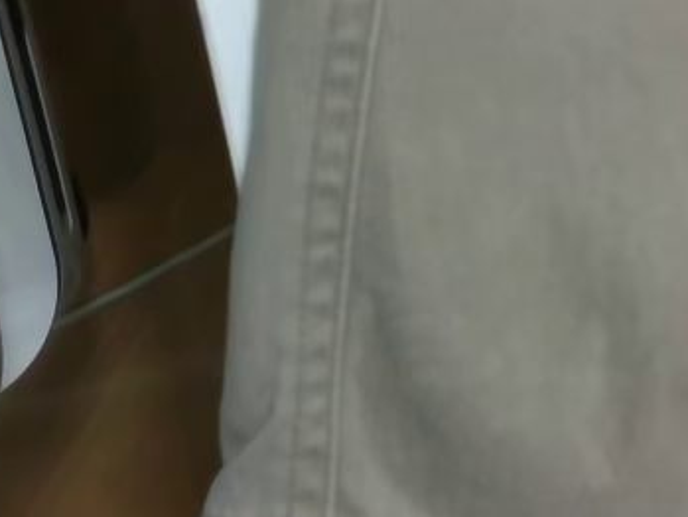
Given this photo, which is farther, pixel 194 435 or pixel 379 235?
pixel 194 435

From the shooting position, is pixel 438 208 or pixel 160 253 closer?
pixel 438 208

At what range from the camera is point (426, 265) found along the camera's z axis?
0.220m

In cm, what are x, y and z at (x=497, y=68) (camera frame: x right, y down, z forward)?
(2.8, -3.5, 22.0)

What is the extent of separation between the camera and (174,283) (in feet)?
2.886

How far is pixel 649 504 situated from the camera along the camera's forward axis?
22.9 centimetres

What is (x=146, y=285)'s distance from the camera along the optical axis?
0.886 meters

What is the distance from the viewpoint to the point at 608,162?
228 mm

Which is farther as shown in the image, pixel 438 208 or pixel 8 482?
pixel 8 482

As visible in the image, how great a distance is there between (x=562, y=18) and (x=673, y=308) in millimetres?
59

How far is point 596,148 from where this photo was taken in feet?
0.745

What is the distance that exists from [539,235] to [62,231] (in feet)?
1.231

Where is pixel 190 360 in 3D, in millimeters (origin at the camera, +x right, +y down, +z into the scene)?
(-114, 76, 891)

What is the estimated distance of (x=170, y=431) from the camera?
0.899 metres

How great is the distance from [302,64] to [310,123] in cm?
1.1

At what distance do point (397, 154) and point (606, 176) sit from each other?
4.1 centimetres

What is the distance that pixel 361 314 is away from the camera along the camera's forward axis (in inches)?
8.55

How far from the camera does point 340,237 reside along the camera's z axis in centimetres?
21.6

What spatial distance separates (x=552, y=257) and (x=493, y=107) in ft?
0.101

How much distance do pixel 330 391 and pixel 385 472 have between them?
19 mm

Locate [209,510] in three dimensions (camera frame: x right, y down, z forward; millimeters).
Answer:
(-25, 46, 221)
